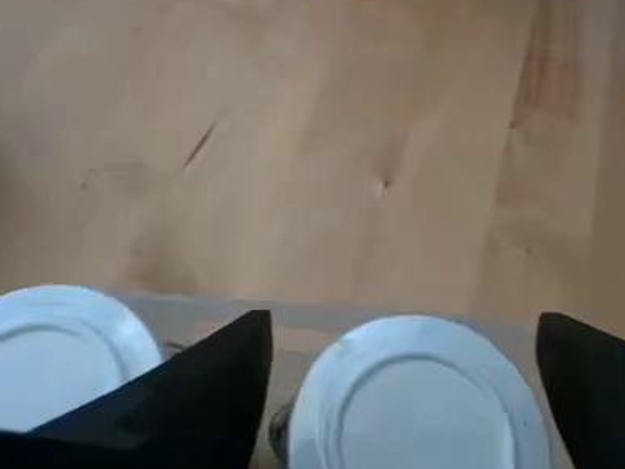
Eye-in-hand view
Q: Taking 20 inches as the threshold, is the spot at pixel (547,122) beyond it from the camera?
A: Nope
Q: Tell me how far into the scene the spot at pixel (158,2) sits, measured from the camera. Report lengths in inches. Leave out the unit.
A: 11.3
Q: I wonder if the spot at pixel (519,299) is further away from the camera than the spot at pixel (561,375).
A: Yep
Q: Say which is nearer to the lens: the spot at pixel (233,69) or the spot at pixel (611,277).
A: spot at pixel (611,277)
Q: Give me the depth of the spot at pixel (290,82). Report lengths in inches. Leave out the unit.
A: 10.5
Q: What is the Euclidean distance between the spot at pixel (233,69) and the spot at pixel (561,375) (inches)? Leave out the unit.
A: 8.9
